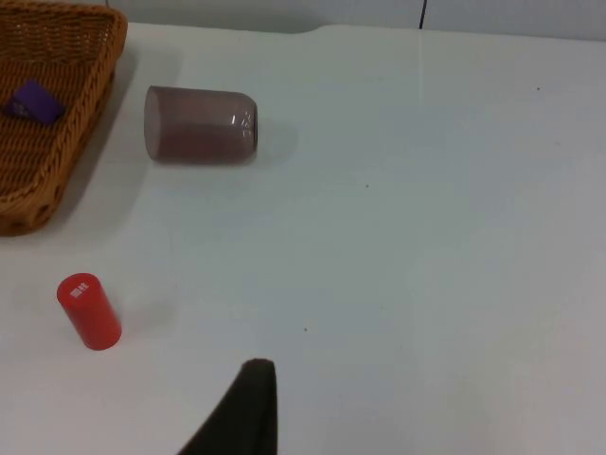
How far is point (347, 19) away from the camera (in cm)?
73.8

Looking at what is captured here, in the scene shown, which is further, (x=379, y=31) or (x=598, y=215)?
(x=379, y=31)

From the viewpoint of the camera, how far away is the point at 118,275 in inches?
18.48

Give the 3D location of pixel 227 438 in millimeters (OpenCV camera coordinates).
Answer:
(-11, 28, 83)

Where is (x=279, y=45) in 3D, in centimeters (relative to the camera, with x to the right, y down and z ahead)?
(-2.7, -24.4, 71.0)

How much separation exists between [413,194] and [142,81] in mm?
334

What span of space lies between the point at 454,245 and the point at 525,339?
100 mm

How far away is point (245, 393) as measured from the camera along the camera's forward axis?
0.321 ft

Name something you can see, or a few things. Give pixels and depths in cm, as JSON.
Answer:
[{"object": "purple triangular block", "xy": [32, 99], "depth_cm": 56.9}, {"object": "red cylinder", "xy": [87, 310], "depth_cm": 38.6}, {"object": "translucent purple cup", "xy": [199, 123], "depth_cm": 51.5}]

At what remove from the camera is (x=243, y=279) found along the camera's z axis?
0.470 metres

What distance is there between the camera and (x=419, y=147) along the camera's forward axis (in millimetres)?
585

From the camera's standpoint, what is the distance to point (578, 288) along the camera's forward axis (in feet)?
1.551

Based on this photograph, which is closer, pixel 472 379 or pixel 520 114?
pixel 472 379

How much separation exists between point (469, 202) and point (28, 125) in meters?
0.434

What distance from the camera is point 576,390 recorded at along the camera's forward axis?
1.360 ft

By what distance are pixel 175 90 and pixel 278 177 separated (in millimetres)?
122

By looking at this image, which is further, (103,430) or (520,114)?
(520,114)

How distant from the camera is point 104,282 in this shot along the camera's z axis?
18.30 inches
